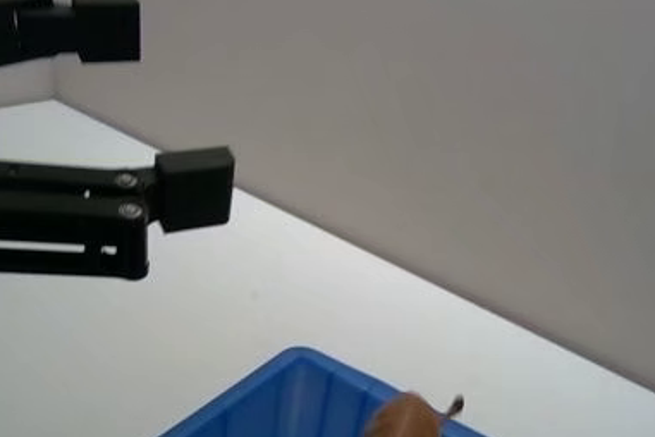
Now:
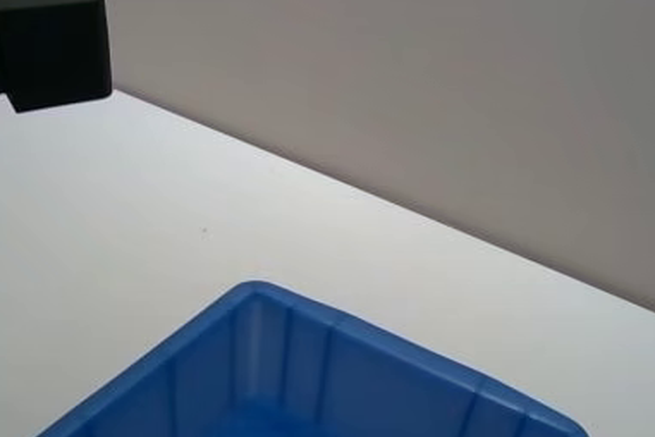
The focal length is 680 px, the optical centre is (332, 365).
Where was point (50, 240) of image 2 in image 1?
[115, 294]
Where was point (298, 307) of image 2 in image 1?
[337, 372]
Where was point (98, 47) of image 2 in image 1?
[235, 192]
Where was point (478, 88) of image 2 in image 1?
[506, 185]
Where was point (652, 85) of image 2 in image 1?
out of view
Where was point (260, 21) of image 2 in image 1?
[314, 112]
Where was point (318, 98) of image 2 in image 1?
[361, 182]
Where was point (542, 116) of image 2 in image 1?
[562, 213]
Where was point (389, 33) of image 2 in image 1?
[429, 132]
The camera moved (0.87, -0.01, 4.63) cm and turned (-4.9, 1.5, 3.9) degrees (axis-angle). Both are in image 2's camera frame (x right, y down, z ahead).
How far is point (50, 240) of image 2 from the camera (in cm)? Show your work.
In image 1: (115, 294)
Lens distortion: small
Without the rotation = (115, 294) rotated by (4.9, -1.5, -3.9) degrees = (86, 250)
Parallax in x = 86 − 50 = 36 px
Pixels from centre = 86 − 332 = -246 px
Depth = (focal length × move right − pixels from centre × move ahead) / parallax = (680 × 0.87 − (-246) × 4.63) / 36 = (591.6 − (-1138.98)) / 36 = 1730.58 / 36 = 48.1 cm
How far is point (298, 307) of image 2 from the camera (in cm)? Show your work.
In image 1: (337, 372)
Lens distortion: small
Without the rotation = (337, 372) rotated by (4.9, -1.5, -3.9) degrees = (318, 314)
Parallax in x = 318 − 298 = 20 px
Pixels from centre = 318 − 332 = -14 px
Depth = (focal length × move right − pixels from centre × move ahead) / parallax = (680 × 0.87 − (-14) × 4.63) / 20 = (591.6 − (-64.82)) / 20 = 656.42 / 20 = 32.8 cm
